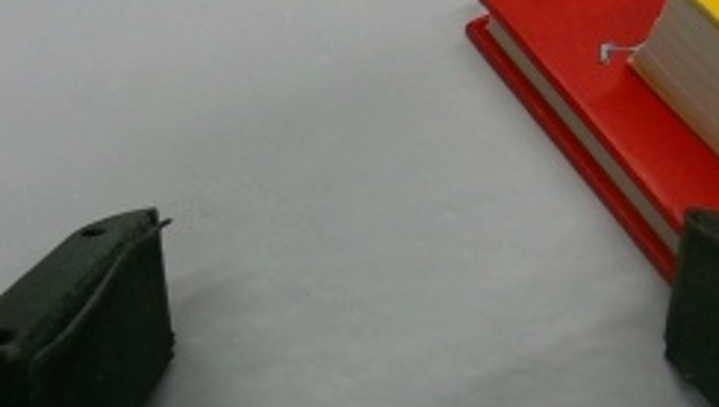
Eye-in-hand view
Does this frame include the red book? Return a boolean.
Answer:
true
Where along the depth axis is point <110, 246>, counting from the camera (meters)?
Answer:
Looks like 0.077 m.
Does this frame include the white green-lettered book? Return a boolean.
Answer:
false
